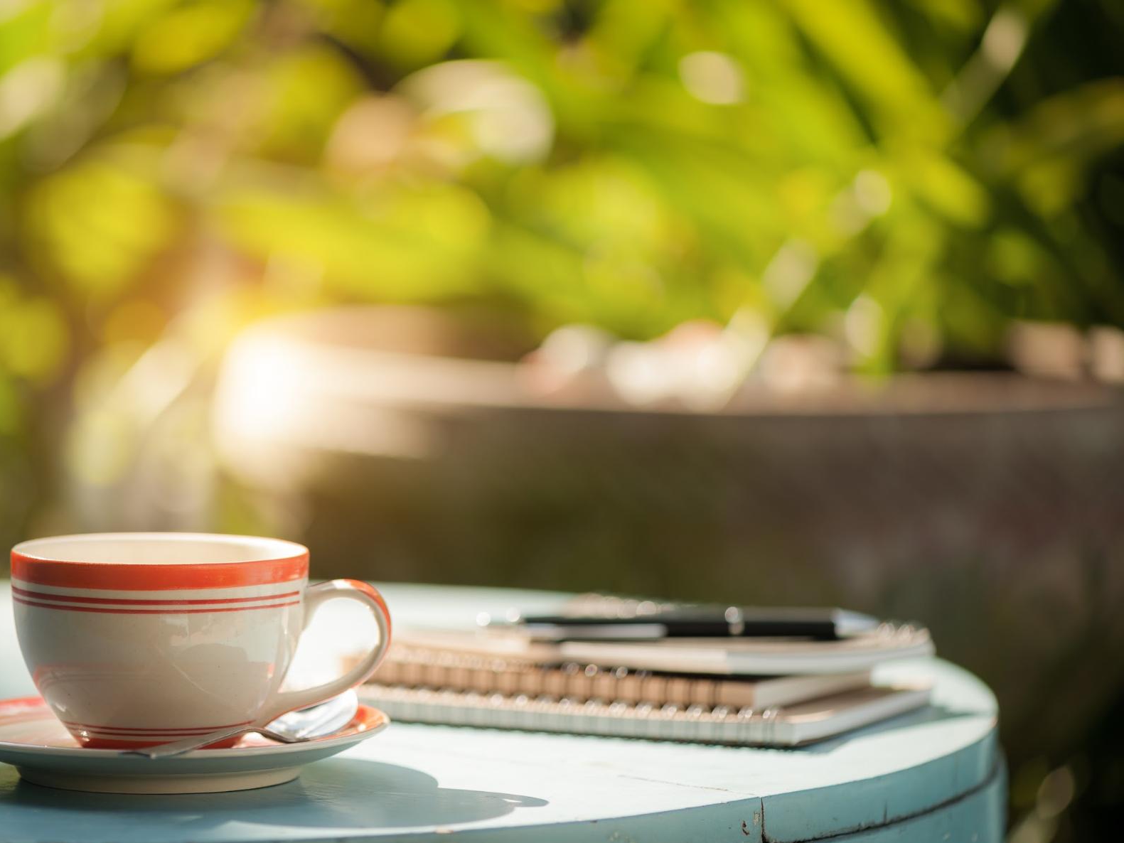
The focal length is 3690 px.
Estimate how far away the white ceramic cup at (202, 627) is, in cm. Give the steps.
Opposite edges: (18, 644), (391, 632)
Actual span parallel to the image plane: about 11.5 cm
Span in the image = sqrt((391 - 18)^2 + (644 - 632)^2) = 373 px
Distance = focal length * actual span / span in the image = 3690 * 11.5 / 373 = 113.8 cm
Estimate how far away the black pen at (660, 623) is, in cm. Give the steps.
Opposite edges: (486, 623), (879, 623)
Actual span parallel to the image plane: about 13.7 cm
Span in the image = 879 - 486 = 393 px
Distance = focal length * actual span / span in the image = 3690 * 13.7 / 393 = 128.6 cm
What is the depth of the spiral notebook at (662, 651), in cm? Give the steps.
Opposite edges: (396, 644), (929, 637)
Actual span parallel to the image plane: about 18.5 cm
Span in the image = sqrt((929 - 396)^2 + (644 - 637)^2) = 533 px
Distance = focal length * actual span / span in the image = 3690 * 18.5 / 533 = 128.1 cm
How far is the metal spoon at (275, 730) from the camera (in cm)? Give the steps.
Opposite edges: (124, 756), (356, 693)
Actual span parallel to the image plane: about 7.7 cm
Span in the image = sqrt((356 - 124)^2 + (756 - 693)^2) = 240 px
Distance = focal length * actual span / span in the image = 3690 * 7.7 / 240 = 118.4 cm
